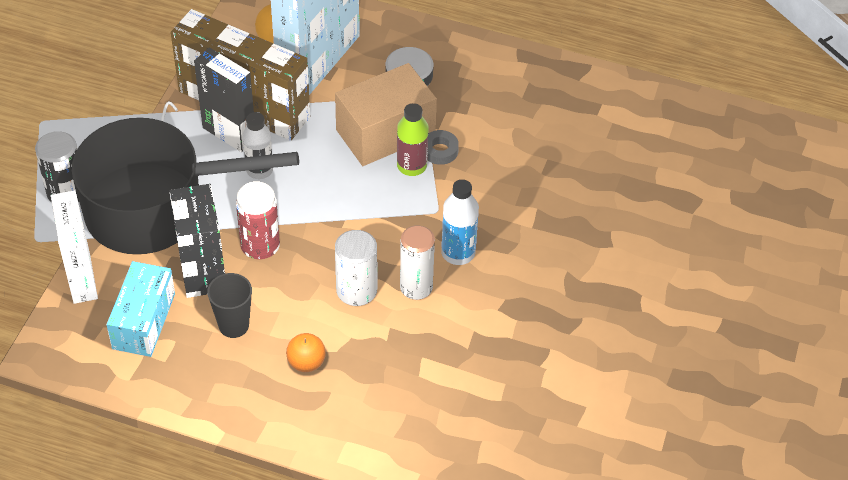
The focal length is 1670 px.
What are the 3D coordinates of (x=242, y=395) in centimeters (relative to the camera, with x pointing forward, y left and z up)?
(256.5, 28.0, -23.9)

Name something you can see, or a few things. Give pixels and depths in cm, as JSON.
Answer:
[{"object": "box", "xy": [380, 111], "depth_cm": 279.7}]

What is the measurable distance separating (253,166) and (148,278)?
24.8 cm

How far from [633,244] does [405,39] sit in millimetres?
601

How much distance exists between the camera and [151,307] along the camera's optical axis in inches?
101.47

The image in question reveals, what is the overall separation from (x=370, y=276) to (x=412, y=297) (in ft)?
0.301

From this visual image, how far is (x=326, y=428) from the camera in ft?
8.308

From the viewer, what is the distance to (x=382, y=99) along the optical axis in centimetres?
281.4

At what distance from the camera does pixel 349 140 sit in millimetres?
2854

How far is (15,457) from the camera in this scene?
10.851 ft

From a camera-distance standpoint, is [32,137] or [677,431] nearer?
[677,431]

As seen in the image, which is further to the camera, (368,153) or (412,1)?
(412,1)

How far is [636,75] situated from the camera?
2.995 m

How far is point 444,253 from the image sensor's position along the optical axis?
272.3cm

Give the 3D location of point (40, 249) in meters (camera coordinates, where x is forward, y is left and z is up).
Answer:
(3.624, 0.834, -0.021)

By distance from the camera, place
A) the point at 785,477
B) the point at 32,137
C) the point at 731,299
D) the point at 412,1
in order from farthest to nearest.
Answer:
the point at 412,1 > the point at 32,137 > the point at 731,299 > the point at 785,477

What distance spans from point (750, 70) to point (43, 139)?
75.48 inches

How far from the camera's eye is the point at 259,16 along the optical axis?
2980 mm
